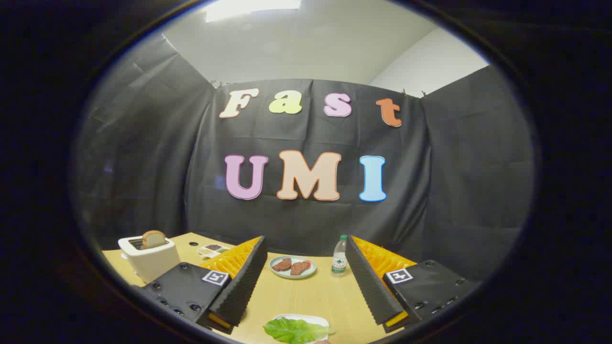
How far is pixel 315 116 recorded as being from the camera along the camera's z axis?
93.7 centimetres

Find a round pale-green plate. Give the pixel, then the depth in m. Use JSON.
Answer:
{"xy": [293, 273], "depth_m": 0.522}

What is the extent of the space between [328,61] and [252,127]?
57.19 inches

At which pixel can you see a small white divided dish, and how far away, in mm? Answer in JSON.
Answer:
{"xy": [212, 249], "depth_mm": 594}

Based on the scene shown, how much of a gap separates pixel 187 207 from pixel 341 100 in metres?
1.416

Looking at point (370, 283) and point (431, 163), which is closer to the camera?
point (370, 283)

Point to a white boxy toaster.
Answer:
(149, 260)

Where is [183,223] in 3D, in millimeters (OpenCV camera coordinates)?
(-955, 390, 842)

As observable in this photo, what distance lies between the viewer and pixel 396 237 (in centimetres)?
81.4

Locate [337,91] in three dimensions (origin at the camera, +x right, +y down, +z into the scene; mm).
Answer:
(195, -718, 959)

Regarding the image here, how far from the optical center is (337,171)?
889 mm

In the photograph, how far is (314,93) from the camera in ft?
3.153

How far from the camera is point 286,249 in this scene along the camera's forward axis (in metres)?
0.858

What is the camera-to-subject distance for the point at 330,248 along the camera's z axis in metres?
0.842

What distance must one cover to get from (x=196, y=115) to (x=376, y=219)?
62.21 inches

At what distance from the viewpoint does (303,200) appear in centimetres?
88.0

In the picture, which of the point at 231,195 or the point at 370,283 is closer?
the point at 370,283

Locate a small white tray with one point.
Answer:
(313,319)

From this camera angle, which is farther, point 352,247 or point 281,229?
point 281,229

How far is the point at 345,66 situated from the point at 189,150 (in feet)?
6.600

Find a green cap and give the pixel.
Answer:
(344, 238)

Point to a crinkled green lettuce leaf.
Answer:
(292,330)

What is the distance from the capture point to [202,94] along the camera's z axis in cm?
93.6
